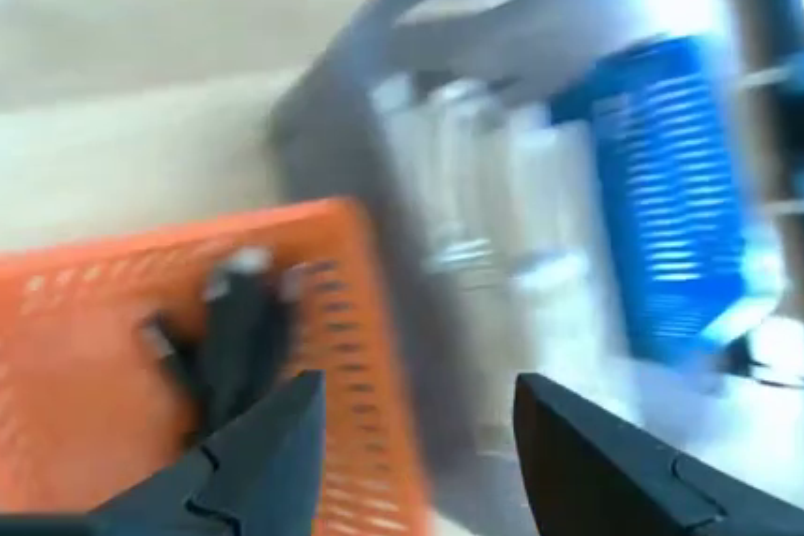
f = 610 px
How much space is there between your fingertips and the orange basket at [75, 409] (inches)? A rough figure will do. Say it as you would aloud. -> five inches
